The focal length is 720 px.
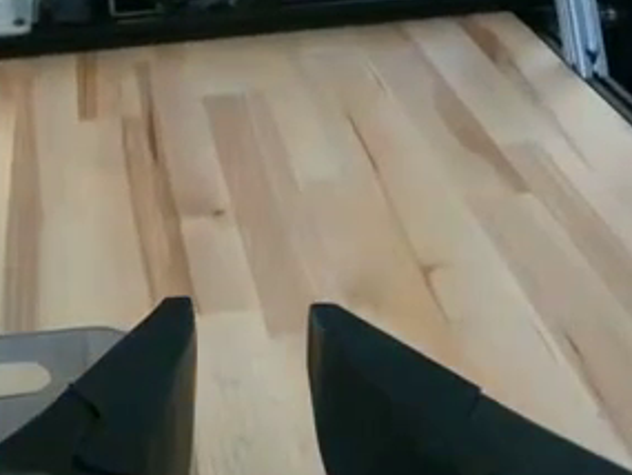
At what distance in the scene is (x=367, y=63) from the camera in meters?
0.55

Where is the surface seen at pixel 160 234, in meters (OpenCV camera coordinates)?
(-0.088, -0.002, 0.397)

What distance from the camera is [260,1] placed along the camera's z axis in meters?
0.56

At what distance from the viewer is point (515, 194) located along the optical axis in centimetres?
44.9

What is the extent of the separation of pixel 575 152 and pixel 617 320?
140mm

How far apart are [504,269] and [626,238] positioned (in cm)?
7.7

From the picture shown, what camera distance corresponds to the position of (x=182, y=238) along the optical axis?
39.6 centimetres

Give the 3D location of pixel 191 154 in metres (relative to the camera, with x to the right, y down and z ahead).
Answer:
(-0.080, -0.053, 0.453)

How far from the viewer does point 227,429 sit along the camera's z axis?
31.4cm

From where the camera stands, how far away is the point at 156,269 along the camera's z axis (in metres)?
0.38

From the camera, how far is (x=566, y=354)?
36.5 cm

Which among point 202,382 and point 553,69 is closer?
point 202,382

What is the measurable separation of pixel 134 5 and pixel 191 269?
28.6 cm

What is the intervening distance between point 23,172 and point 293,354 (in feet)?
0.69

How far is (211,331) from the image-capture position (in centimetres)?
35.1

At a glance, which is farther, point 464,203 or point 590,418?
point 464,203

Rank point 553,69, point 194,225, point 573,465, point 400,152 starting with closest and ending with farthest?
point 573,465 → point 194,225 → point 400,152 → point 553,69

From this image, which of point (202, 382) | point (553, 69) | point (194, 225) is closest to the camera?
point (202, 382)

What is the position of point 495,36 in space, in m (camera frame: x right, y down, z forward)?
(0.138, -0.159, 0.593)

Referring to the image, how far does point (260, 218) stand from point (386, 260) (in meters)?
0.07

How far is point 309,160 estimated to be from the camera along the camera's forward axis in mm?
457

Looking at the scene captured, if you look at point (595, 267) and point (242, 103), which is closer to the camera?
point (595, 267)
